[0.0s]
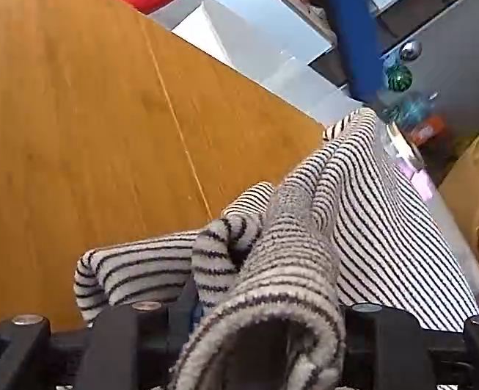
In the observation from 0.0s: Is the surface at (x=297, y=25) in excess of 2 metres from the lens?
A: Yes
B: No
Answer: A
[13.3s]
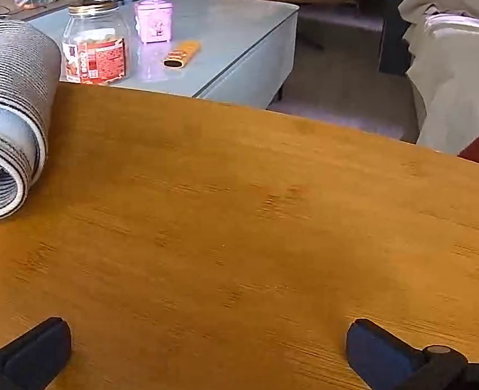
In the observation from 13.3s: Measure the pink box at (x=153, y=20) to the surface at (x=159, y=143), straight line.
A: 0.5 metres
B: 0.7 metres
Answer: B
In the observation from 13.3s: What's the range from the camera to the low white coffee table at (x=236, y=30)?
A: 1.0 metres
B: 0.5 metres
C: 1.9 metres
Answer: A
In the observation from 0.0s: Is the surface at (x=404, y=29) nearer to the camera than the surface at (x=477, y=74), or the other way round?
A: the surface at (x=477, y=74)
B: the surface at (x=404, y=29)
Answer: B
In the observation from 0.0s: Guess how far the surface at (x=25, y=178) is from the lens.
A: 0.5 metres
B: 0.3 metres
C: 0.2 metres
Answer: C
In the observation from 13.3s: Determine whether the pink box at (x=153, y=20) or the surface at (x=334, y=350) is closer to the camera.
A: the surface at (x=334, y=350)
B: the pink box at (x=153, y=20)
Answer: A
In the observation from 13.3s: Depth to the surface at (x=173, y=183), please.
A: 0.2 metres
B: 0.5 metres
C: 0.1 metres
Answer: A
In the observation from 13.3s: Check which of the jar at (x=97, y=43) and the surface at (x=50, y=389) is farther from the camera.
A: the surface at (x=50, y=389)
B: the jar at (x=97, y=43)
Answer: B
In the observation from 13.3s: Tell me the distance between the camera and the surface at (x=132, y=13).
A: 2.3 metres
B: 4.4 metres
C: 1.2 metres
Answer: C
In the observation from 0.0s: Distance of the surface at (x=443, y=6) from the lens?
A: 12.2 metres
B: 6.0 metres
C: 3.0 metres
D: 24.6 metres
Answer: C
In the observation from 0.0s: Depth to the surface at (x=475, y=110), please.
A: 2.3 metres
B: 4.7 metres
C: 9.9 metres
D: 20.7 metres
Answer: B
